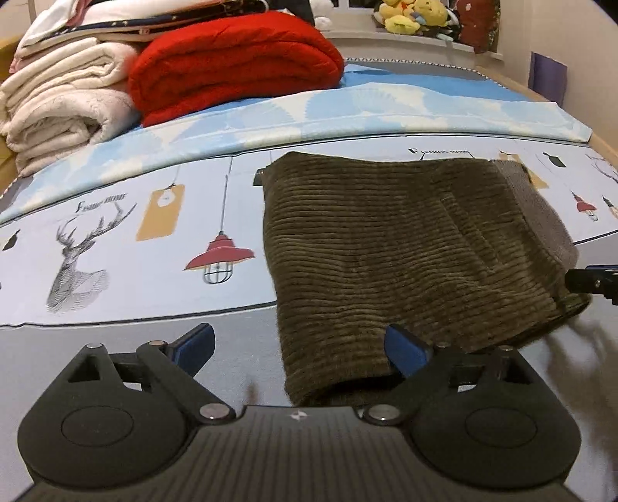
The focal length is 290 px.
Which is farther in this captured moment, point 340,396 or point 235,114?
point 235,114

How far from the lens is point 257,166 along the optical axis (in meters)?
0.46

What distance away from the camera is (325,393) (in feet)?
0.59

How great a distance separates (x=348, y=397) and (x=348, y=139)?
0.46 metres

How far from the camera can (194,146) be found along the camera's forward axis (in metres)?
0.53

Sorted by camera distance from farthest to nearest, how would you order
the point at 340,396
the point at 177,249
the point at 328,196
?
the point at 177,249 → the point at 328,196 → the point at 340,396

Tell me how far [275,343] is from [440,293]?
5.69 inches

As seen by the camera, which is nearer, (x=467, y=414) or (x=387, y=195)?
(x=467, y=414)

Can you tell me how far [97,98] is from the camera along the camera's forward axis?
55.4 cm

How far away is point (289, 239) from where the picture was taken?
0.26 metres

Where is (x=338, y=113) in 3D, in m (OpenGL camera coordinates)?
(0.074, 0.323, -0.588)

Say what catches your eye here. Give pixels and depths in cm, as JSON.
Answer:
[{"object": "red blanket", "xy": [231, 58], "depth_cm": 58.6}, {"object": "printed sheet", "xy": [116, 232], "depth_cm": 37.1}]

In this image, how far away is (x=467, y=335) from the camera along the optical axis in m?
0.17

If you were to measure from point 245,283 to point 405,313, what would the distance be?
165 mm

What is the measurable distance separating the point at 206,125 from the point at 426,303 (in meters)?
0.63

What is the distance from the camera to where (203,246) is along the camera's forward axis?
33.4 centimetres

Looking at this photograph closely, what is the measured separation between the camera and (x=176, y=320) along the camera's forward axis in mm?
266

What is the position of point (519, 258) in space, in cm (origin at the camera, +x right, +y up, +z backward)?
(20.5, 0.0, -22.0)
